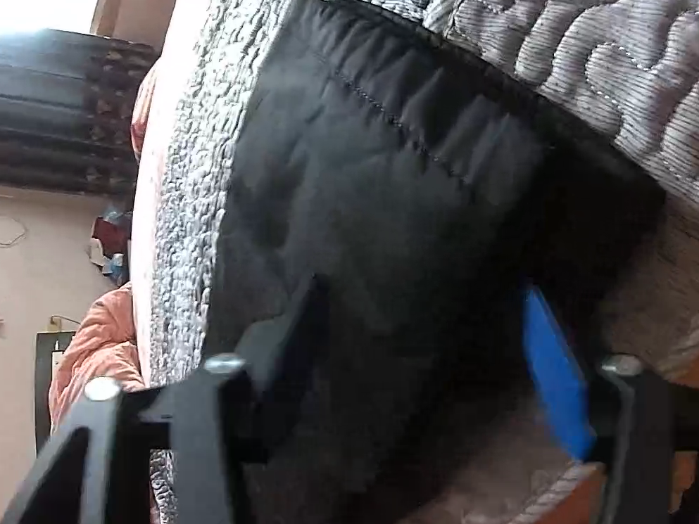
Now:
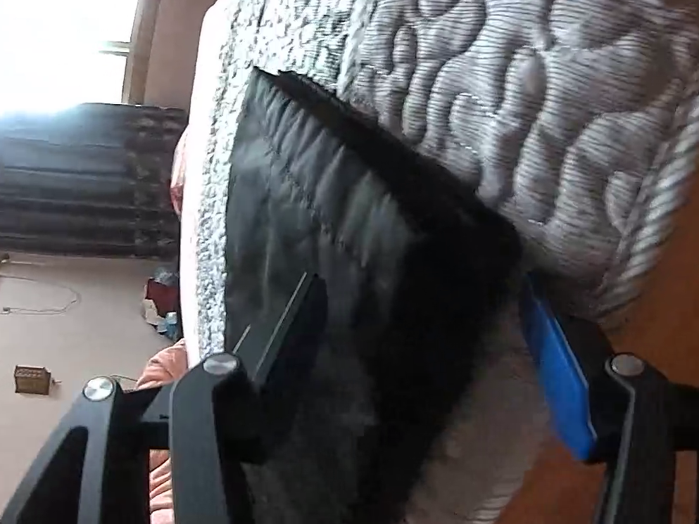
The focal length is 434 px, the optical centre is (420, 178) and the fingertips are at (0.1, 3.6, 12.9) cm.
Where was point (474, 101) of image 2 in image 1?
[621, 52]
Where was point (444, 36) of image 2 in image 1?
out of view
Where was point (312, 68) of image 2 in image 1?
out of view
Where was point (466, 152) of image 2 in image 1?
[604, 101]
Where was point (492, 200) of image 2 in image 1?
[635, 152]
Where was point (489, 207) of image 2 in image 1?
[630, 157]
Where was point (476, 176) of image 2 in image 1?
[615, 126]
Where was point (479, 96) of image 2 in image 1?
[631, 48]
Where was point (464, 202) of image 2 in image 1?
[604, 145]
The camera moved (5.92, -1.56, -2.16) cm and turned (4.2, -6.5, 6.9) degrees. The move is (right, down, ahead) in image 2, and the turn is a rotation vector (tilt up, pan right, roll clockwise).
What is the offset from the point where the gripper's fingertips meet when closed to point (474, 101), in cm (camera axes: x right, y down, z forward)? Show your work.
In image 1: (621, 52)
Lens distortion: too large to triangulate
Depth ≈ 14.2 cm
Right of the camera = (x - centre x) × depth / focal length = (474 - 420) × 14.2 / 434 = 1.8 cm
Down from the camera = (y - centre y) × depth / focal length = (101 - 178) × 14.2 / 434 = -2.5 cm
Offset = (right, down, depth) - fingertips = (1.8, -2.5, 14.2) - (0.1, 3.6, 12.9) = (1.7, -6.1, 1.3) cm
If I closed now, would that point be between the fingertips? no
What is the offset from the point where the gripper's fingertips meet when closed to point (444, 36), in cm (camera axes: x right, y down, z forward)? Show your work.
In image 1: out of view, so can't triangulate
Depth ≈ 15.3 cm
Right of the camera ≈ 0.9 cm
Down from the camera ≈ -5.2 cm
Offset = (right, down, depth) - fingertips = (0.9, -5.2, 15.3) - (0.1, 3.6, 12.9) = (0.8, -8.8, 2.4) cm
If I closed now, would that point be between the fingertips? no
